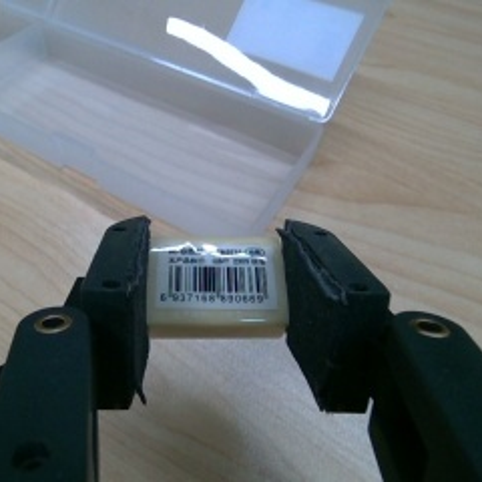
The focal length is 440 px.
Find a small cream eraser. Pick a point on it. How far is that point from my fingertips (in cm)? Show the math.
Where the fingertips would meet: pixel (214, 266), depth: about 11.2 cm
Small cream eraser: pixel (217, 292), depth: about 9.4 cm
Ahead = object depth - fingertip depth = 9.4 - 11.2 = -1.8 cm
Right of the fingertips: about -0.1 cm
Down from the fingertips: about 0.5 cm
Straight-line distance = sqrt(ahead^2 + right^2 + down^2) = sqrt((-1.8)^2 + (-0.1)^2 + 0.5^2) = 1.9 cm
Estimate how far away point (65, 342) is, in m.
0.07
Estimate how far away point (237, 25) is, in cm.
20.9
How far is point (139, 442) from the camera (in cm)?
13.0
